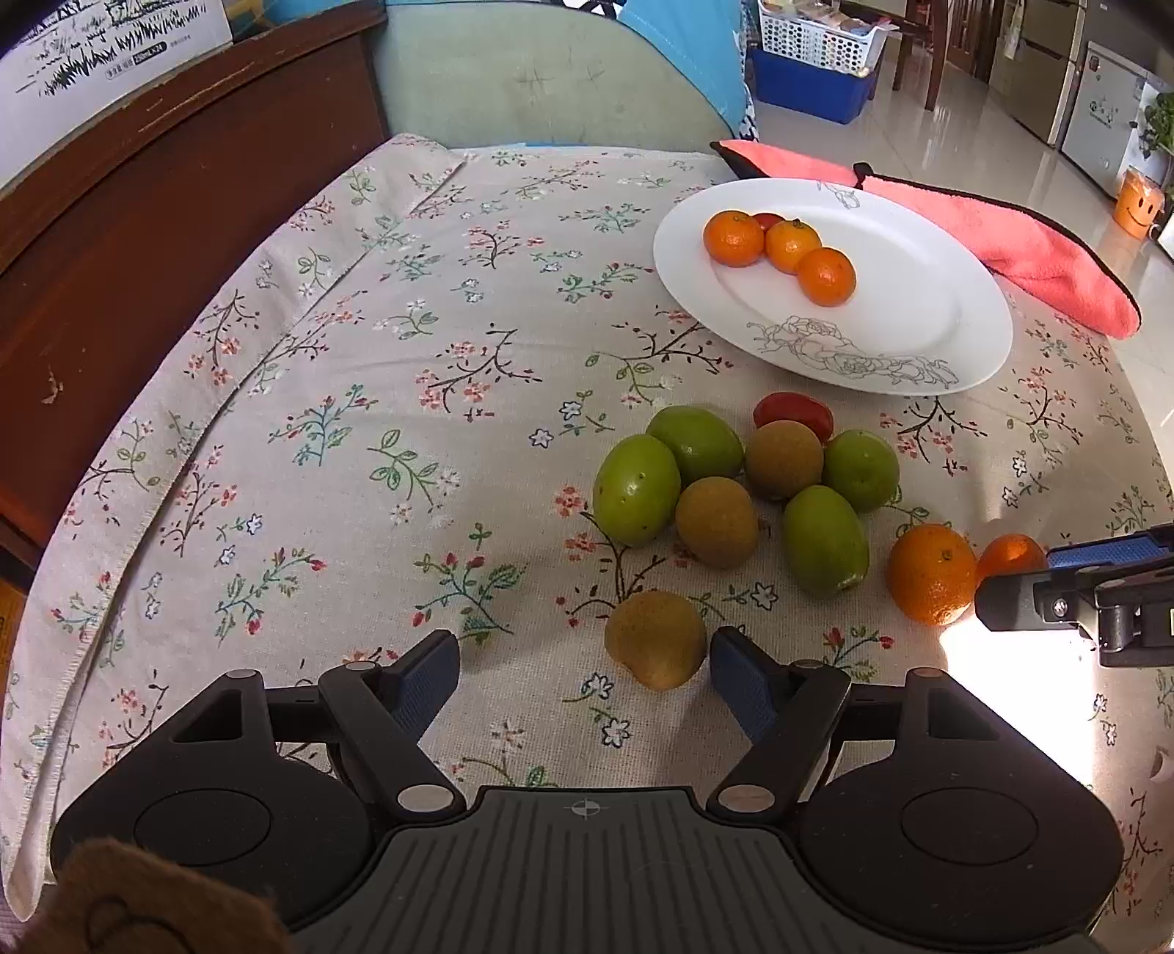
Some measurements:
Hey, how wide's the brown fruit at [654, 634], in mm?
Around 29mm

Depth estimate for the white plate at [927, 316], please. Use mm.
Around 238mm

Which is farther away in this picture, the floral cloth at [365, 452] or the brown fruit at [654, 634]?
The floral cloth

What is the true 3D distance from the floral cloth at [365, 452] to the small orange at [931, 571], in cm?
Around 21.7cm

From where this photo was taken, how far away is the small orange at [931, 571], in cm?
Around 14.7cm

